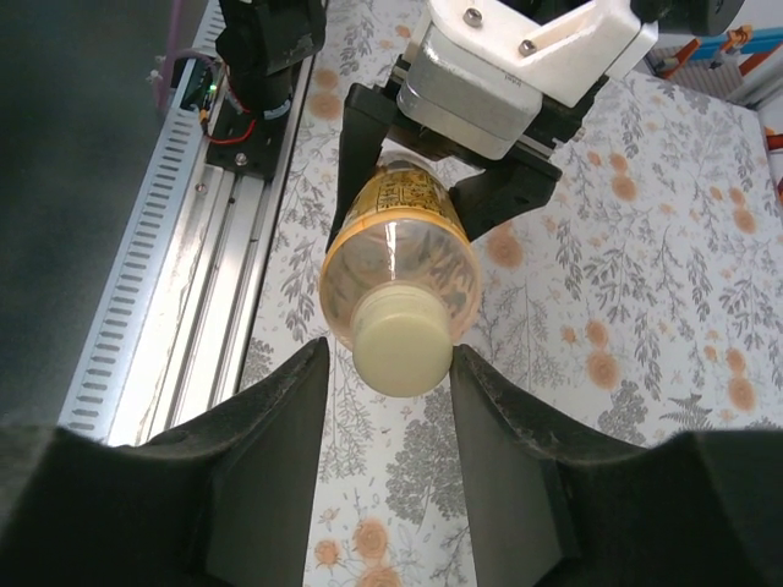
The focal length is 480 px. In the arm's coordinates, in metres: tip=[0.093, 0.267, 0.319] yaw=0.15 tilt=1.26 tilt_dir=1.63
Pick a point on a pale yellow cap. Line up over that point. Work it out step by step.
Pale yellow cap: pixel (404, 349)
Spot straight below the gripper: (388, 353)
Error right in the image ≈ 0.001 m
Error up in the image ≈ -0.002 m
Image right, in the arm's axes = (cos(yaw), sin(yaw)) = (cos(0.15), sin(0.15)) = (0.989, 0.149)
Image up, in the arm's axes = (-sin(yaw), cos(yaw)) = (-0.149, 0.989)
Move = error right × image right + error up × image up = 0.001 × (0.989, 0.149) + (-0.002) × (-0.149, 0.989) = (0.001, -0.002) m
New position = tip + move = (0.093, 0.267) + (0.001, -0.002) = (0.094, 0.265) m
Distance to move = √(0.001² + (-0.002)²) = 0.002 m
Lined up before moving (within 0.02 m)? 0.002 < 0.02, so yes
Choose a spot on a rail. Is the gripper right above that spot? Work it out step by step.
Rail: pixel (184, 245)
Spot straight below the gripper: (388, 353)
Error right in the image ≈ -0.119 m
Error up in the image ≈ 0.174 m
Image right, in the arm's axes = (cos(yaw), sin(yaw)) = (cos(0.15), sin(0.15)) = (0.989, 0.149)
Image up, in the arm's axes = (-sin(yaw), cos(yaw)) = (-0.149, 0.989)
Move = error right × image right + error up × image up = -0.119 × (0.989, 0.149) + 0.174 × (-0.149, 0.989) = (-0.144, 0.154) m
New position = tip + move = (0.093, 0.267) + (-0.144, 0.154) = (-0.051, 0.421) m
Distance to move = √((-0.144)² + 0.154²) = 0.211 m
Lined up (within 0.02 m)? 0.211 ≥ 0.02, so no
